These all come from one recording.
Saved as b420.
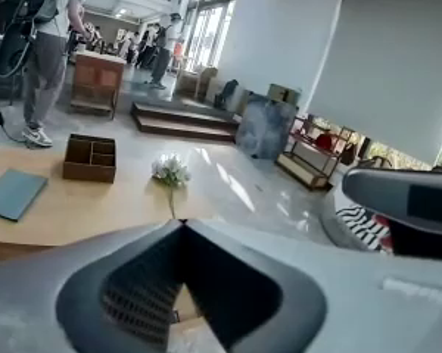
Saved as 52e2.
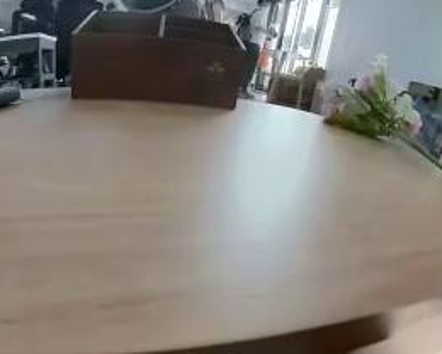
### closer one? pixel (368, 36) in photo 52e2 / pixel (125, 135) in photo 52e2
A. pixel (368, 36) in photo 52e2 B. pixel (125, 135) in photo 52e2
B

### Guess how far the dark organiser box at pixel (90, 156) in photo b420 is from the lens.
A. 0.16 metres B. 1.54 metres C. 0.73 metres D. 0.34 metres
C

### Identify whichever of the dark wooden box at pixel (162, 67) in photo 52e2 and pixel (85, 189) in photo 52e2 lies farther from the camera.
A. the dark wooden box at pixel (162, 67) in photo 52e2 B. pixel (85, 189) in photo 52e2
A

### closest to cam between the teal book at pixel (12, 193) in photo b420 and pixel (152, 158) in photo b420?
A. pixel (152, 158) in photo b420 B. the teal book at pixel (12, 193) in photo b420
B

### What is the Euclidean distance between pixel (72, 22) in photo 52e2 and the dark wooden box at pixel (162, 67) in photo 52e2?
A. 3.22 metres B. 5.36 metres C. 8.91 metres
A

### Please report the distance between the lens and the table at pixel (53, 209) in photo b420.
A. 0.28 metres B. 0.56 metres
B

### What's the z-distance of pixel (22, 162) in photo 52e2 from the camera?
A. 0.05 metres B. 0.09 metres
B

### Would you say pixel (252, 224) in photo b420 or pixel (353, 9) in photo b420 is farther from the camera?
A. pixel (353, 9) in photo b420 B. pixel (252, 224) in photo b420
A

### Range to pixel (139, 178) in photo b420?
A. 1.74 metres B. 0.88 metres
B

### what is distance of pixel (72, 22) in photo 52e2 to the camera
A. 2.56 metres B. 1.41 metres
A

